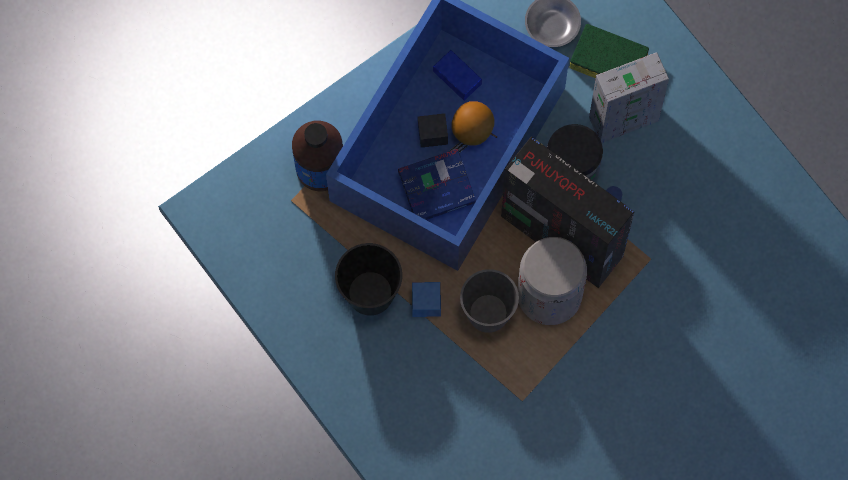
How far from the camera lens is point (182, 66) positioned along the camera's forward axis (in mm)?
4499

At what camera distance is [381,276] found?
3493 millimetres

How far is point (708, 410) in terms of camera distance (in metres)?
3.45

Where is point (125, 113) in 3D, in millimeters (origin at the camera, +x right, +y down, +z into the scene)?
(-515, -218, 4476)

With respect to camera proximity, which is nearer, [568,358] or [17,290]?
[568,358]

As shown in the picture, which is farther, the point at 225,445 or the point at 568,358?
the point at 225,445

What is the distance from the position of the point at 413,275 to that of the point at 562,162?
0.986ft

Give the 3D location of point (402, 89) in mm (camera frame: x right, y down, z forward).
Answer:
(-29, -206, 3549)

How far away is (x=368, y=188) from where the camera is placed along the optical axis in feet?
11.58

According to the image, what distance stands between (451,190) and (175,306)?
3.326 ft

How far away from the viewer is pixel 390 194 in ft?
11.57

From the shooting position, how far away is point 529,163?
10.885 feet

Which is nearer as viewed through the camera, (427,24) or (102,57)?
(427,24)

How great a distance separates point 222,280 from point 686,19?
132.7 centimetres

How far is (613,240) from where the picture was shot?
3304 millimetres

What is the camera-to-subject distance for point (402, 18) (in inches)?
178.01

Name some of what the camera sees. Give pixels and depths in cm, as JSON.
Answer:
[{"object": "cube", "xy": [426, 299], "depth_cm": 344.9}, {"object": "cup", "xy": [368, 277], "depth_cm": 349.3}]

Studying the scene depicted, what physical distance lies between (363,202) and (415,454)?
1.116 ft
